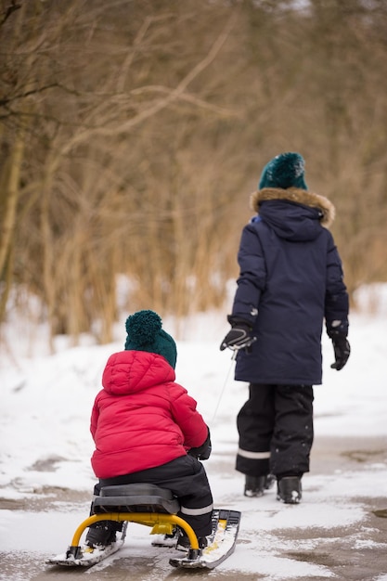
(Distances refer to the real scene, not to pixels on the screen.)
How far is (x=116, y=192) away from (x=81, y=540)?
16.1 metres

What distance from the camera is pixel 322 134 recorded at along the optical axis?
3228 cm

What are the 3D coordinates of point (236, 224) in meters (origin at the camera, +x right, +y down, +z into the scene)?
(0.69, -1.08, 29.02)

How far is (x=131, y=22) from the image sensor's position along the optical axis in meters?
17.8

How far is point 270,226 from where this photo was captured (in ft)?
33.2

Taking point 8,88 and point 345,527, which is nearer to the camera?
point 345,527

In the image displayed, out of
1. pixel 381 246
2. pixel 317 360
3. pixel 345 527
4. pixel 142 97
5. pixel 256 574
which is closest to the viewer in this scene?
pixel 256 574

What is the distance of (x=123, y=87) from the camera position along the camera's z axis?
18.8 metres

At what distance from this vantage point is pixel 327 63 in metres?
31.5

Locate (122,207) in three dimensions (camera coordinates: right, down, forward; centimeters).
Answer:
(-99, -115, 2477)

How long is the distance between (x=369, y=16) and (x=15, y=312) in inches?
253

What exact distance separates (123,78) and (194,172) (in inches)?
355

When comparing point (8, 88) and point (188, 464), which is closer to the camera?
point (188, 464)

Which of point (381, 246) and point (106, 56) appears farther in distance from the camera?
point (381, 246)

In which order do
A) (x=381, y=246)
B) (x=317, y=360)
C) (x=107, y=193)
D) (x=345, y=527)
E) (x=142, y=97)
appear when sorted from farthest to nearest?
(x=381, y=246), (x=107, y=193), (x=142, y=97), (x=317, y=360), (x=345, y=527)

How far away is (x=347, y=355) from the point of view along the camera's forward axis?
10.00 metres

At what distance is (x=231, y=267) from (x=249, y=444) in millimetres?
18871

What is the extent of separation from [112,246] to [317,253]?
50.7 feet

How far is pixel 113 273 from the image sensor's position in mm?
25609

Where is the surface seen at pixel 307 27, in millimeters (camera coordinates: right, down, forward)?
(1990, -4587, 31125)

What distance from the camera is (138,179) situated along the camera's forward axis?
24469mm

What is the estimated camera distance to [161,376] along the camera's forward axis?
23.7 feet

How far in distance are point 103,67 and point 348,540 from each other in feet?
34.3
